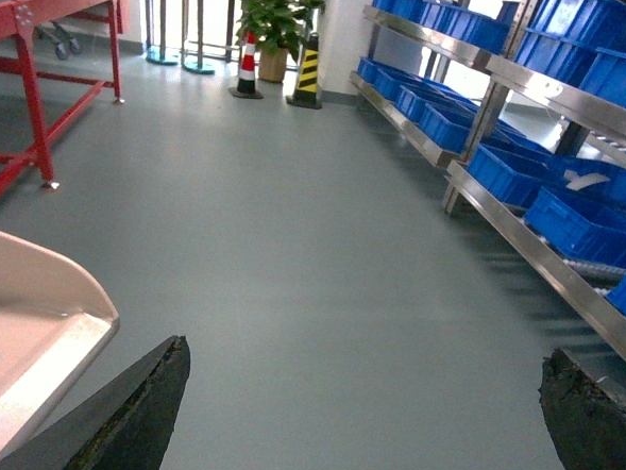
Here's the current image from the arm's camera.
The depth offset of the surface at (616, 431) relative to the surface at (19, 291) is -160 mm.
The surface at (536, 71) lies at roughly 1844 mm from the camera.
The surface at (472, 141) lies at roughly 2416 mm from the camera.
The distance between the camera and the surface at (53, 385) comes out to 201 mm.
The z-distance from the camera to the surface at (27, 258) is 225 mm.
